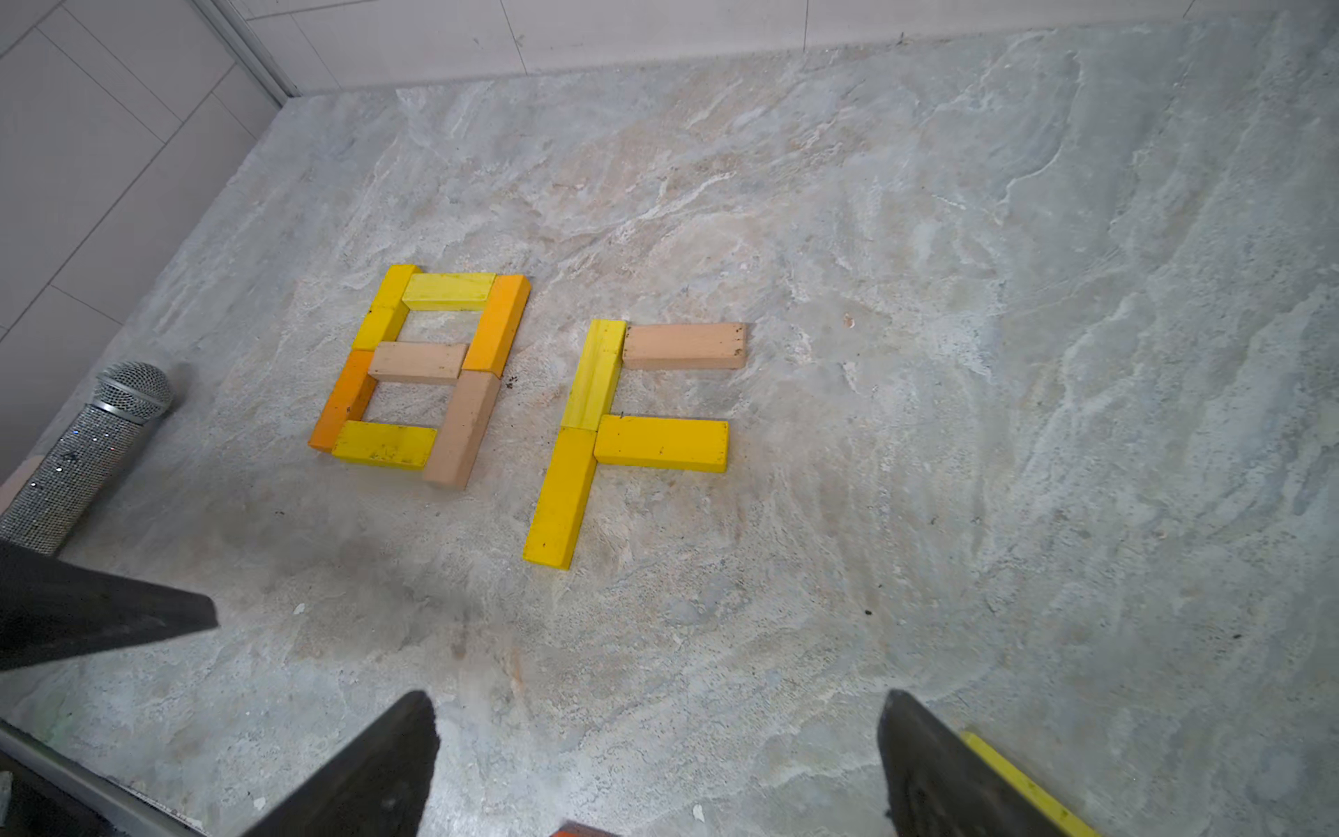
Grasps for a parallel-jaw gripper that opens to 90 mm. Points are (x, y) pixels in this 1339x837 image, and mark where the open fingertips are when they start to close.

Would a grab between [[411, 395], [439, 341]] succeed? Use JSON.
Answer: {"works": true}

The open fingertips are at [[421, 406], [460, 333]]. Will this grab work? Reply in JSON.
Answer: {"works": true}

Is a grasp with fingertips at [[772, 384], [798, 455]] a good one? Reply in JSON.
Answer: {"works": false, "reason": "misses"}

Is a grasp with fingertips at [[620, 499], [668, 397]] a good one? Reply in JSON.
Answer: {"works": true}

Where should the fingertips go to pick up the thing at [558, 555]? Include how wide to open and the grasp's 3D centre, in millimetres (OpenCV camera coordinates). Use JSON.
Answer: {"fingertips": [[621, 488], [652, 405]], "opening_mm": 64, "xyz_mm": [-9, 1, 337]}

